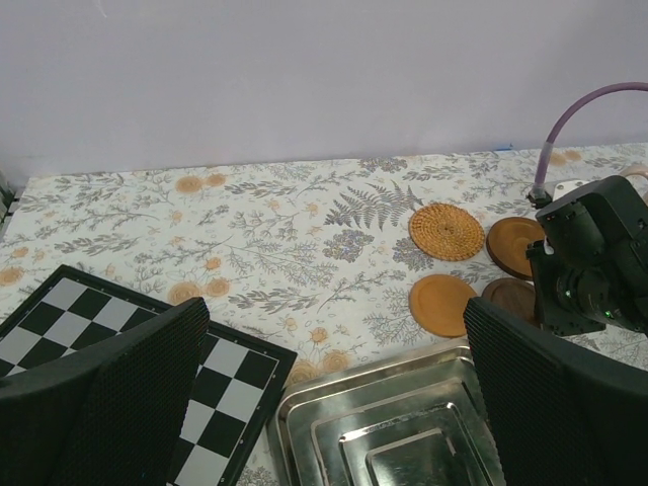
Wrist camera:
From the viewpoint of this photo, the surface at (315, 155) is 70.9 centimeters away.
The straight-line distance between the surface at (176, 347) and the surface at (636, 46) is 79.4 centimeters.
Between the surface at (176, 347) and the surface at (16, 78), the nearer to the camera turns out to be the surface at (176, 347).
